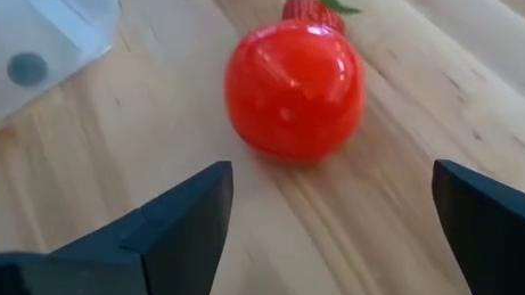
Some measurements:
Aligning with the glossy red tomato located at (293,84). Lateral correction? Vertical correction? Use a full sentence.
In the wrist camera view, aligning the jaws with the glossy red tomato located at (293,84) takes a move of 14 mm to the left and 21 mm up.
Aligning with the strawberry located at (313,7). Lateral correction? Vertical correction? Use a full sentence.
In the wrist camera view, aligning the jaws with the strawberry located at (313,7) takes a move of 6 mm to the left and 42 mm up.
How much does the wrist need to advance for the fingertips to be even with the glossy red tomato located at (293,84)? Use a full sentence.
Depth-wise, along the approach, the glossy red tomato located at (293,84) lies in front of the fingers by 24 mm.
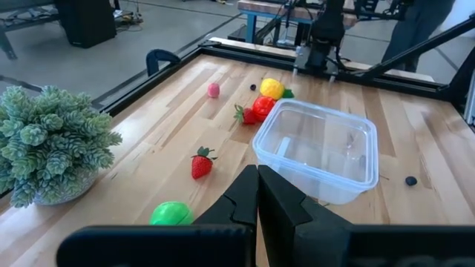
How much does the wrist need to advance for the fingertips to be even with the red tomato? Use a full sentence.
Depth-wise, along the approach, the red tomato lies in front of the fingers by 384 mm.
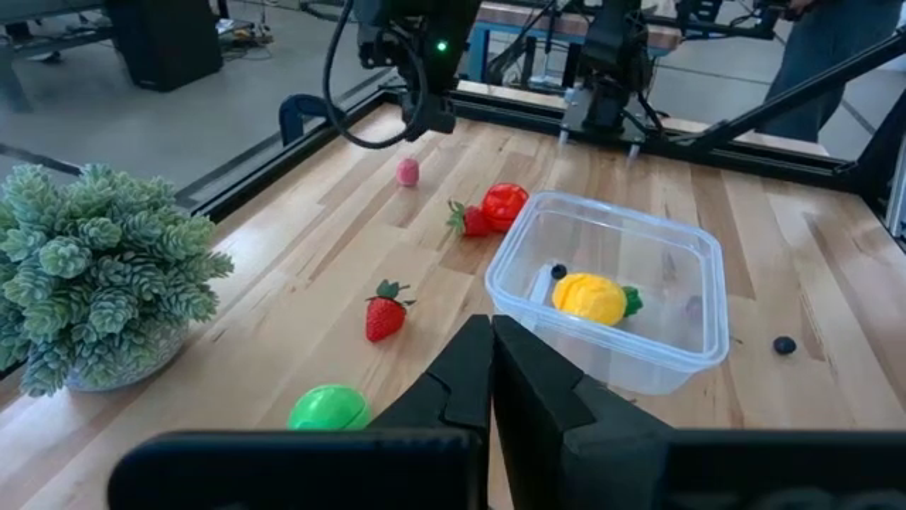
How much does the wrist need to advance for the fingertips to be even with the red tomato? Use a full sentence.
Depth-wise, along the approach, the red tomato lies in front of the fingers by 381 mm.
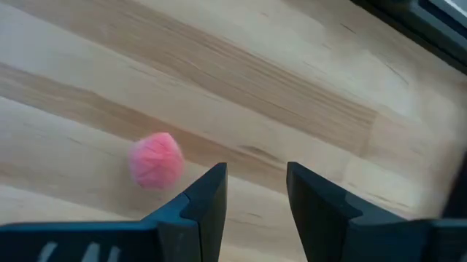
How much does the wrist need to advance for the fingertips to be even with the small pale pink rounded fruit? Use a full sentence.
Depth-wise, along the approach, the small pale pink rounded fruit lies in front of the fingers by 7 mm.
